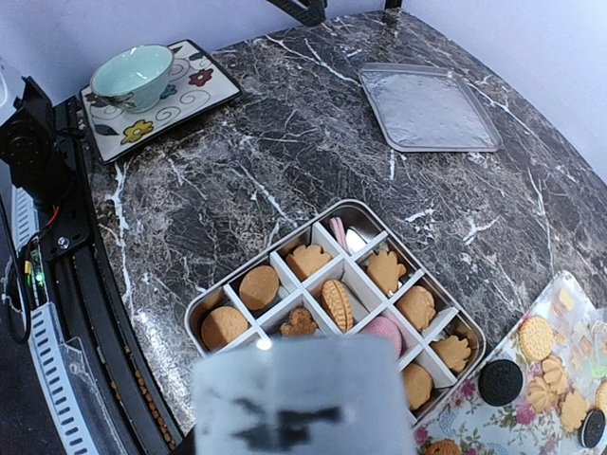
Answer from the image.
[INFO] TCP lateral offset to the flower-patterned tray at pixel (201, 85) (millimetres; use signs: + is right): -136
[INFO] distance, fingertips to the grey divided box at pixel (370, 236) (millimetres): 213
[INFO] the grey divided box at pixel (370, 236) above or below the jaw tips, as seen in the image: above
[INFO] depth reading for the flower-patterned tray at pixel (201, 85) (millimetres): 424
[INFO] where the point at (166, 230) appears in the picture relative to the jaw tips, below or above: above
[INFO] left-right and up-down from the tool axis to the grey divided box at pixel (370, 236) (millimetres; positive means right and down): 68, 45
